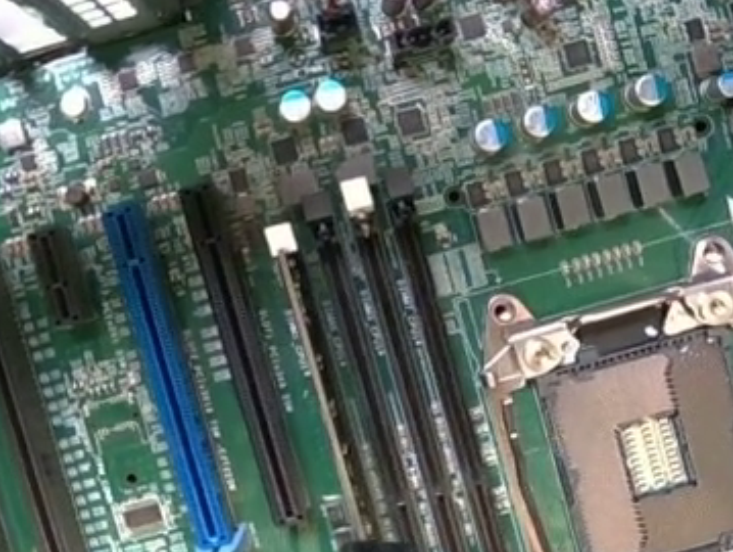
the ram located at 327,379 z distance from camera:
8.3 in.
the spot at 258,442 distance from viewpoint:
8.0 in.
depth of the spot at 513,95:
8.3 in.
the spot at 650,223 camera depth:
8.4 in.
